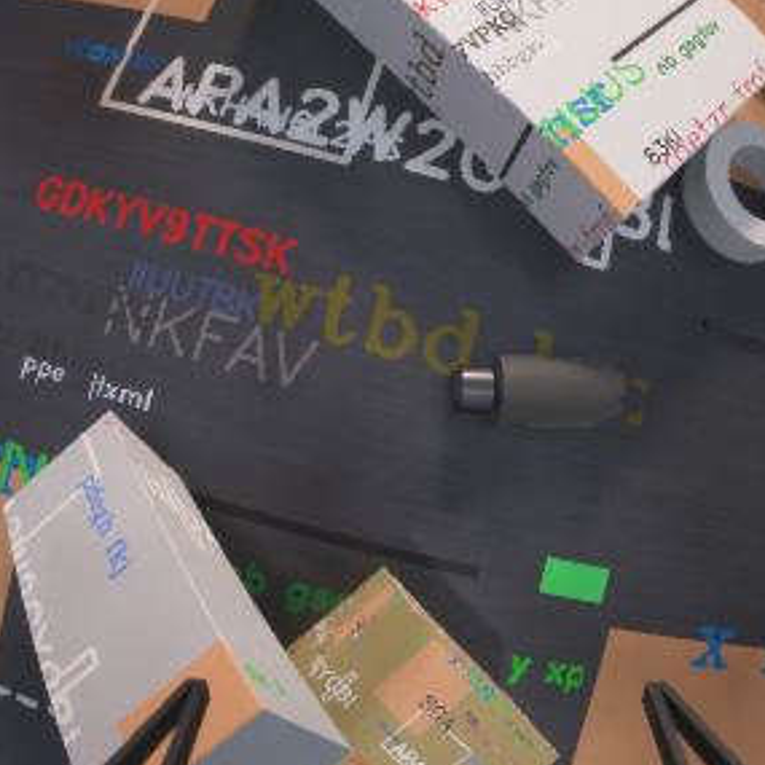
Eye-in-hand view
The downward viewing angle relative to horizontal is 81 deg.
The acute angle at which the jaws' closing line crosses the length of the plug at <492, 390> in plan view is 0 deg.
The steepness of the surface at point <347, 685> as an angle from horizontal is 0 deg.
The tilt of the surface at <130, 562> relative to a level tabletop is 44 deg.
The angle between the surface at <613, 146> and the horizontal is 0 deg.
